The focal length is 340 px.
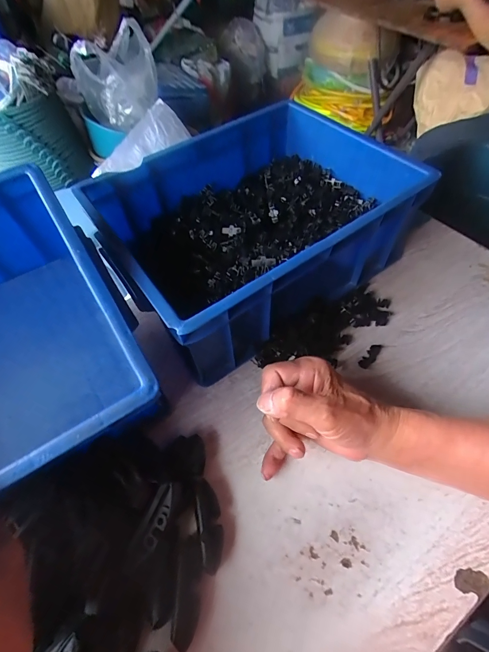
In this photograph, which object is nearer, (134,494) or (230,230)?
(134,494)

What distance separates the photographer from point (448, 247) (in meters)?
0.478

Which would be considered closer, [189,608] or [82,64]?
[189,608]

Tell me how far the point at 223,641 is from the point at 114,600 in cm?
9.0

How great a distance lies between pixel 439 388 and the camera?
36.4cm

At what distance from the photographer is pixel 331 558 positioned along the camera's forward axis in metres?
0.285

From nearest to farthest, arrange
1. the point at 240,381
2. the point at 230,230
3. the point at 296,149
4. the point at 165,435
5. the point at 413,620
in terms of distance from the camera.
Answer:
1. the point at 413,620
2. the point at 165,435
3. the point at 240,381
4. the point at 230,230
5. the point at 296,149

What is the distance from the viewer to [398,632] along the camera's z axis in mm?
256

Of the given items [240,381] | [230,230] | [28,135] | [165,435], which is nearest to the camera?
[165,435]

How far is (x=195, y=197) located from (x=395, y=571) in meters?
0.469

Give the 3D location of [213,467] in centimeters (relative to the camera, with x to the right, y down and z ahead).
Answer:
(-3.1, 13.8, 33.0)

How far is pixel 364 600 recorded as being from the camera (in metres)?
0.268

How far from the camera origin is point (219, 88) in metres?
2.138

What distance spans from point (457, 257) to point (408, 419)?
298 mm

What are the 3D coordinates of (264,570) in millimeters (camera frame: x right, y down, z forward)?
(16, 204, 282)

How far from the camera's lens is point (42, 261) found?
0.406 metres

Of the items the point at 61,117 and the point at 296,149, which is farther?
the point at 61,117

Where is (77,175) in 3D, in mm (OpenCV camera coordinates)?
(-624, -563, 1260)

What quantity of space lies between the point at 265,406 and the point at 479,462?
6.95 inches

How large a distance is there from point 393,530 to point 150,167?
47.0 cm

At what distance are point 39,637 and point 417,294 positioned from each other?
1.637 ft

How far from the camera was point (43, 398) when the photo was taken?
14.49 inches

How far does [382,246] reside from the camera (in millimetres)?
412
